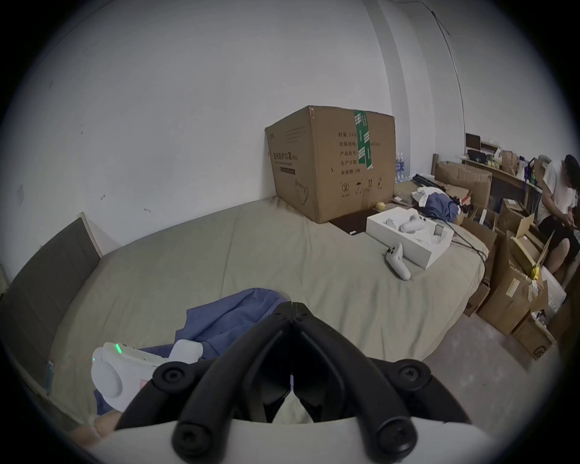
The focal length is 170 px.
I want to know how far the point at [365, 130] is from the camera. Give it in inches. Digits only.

25.1

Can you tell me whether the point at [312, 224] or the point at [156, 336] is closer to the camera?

point at [156, 336]

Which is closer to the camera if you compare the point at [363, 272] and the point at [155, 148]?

point at [363, 272]

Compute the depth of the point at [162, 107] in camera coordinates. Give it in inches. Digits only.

26.5

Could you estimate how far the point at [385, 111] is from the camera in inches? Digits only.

50.1

